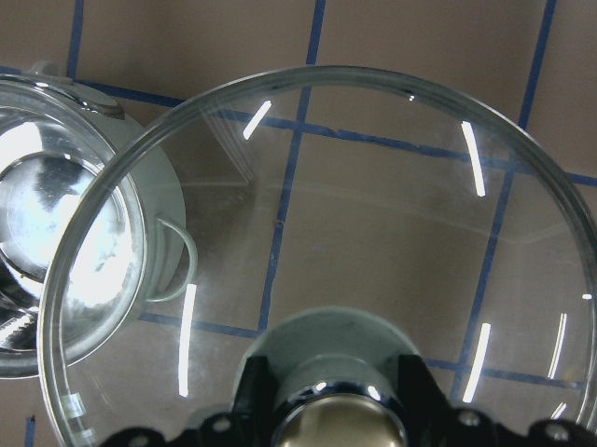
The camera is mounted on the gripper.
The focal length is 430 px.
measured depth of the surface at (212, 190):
40.0 cm.
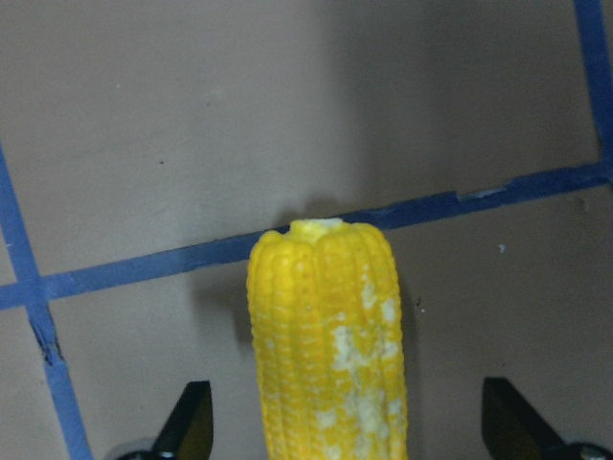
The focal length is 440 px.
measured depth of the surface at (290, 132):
17.1 cm.
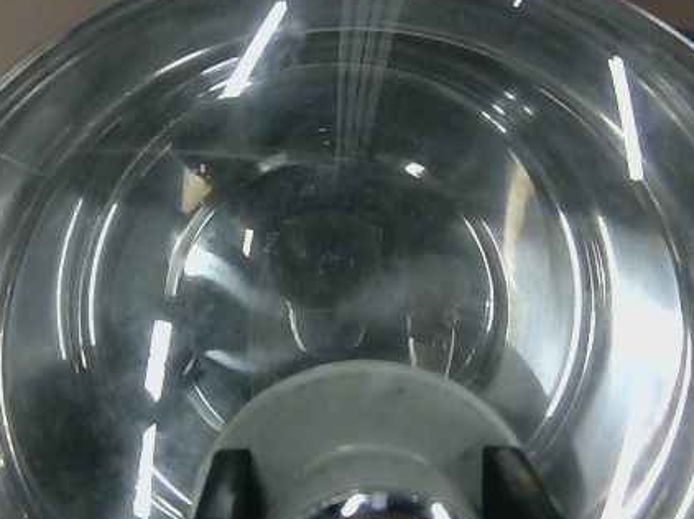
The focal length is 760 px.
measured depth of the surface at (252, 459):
15.6 cm.
